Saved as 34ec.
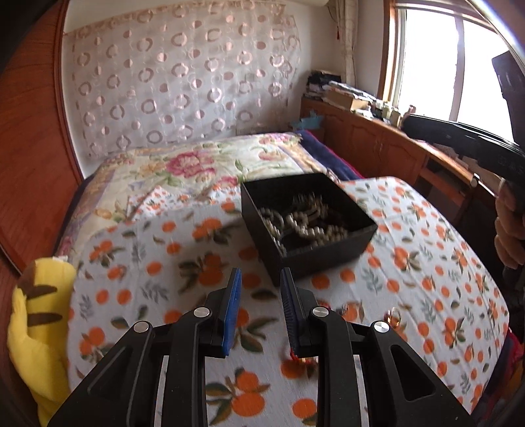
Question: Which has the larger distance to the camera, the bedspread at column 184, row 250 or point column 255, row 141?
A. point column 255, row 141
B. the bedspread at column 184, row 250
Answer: A.

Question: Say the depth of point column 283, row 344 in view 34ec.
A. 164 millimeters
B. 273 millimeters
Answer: A.

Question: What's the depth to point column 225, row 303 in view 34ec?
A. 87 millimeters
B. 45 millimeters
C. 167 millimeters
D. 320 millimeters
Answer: A.

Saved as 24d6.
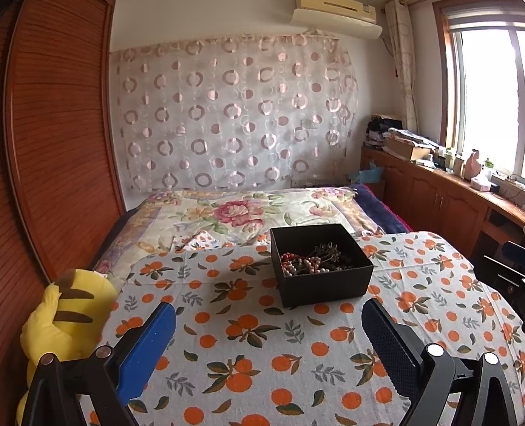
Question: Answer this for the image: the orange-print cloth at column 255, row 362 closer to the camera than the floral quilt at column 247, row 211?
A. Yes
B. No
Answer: A.

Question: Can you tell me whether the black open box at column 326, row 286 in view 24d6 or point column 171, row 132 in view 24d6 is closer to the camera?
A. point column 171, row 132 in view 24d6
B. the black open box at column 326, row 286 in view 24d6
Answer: B.

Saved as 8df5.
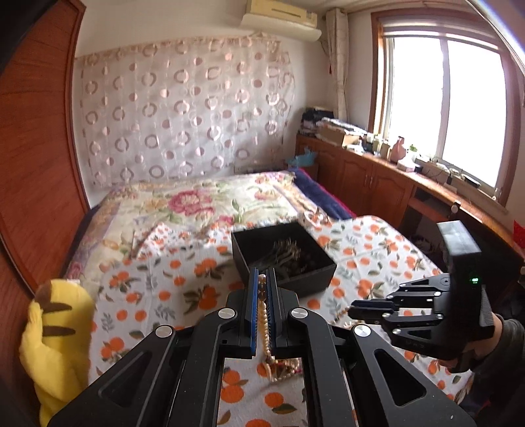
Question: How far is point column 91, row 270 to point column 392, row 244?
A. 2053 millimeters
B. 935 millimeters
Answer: B.

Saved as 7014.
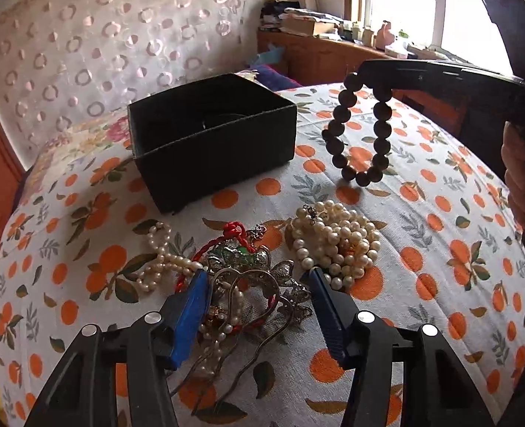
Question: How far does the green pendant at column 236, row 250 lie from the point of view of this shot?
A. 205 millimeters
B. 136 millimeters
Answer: B.

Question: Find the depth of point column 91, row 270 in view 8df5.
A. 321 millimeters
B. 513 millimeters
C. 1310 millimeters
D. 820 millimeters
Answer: B.

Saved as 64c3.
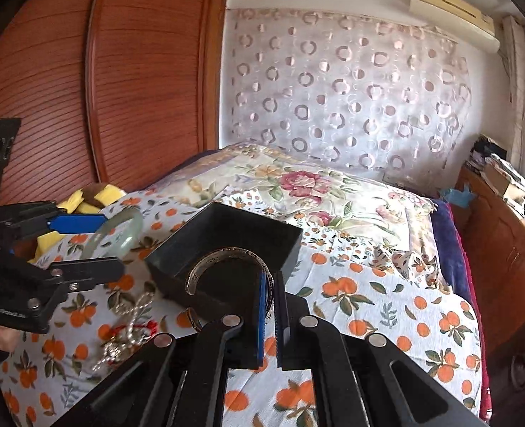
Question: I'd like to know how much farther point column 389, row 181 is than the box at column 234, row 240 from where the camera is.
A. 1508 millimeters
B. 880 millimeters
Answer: A.

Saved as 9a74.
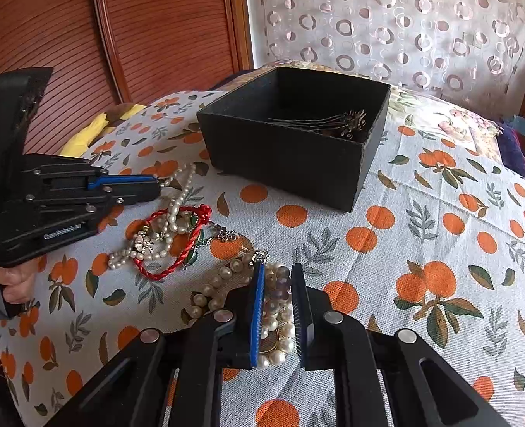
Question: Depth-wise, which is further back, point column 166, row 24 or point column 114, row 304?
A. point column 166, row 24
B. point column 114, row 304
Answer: A.

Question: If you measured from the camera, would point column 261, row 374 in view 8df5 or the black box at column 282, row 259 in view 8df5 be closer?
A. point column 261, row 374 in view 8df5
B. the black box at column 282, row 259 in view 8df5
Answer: A.

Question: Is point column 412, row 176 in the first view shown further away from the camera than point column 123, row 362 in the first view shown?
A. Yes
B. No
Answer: A.

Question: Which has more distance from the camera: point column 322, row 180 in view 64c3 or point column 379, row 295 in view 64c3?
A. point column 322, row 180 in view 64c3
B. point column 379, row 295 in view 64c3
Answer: A.

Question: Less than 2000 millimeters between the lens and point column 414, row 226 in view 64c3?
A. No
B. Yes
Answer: B.

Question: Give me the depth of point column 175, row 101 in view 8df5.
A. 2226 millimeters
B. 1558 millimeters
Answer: B.

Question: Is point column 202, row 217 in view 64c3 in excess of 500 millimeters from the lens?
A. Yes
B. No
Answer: B.

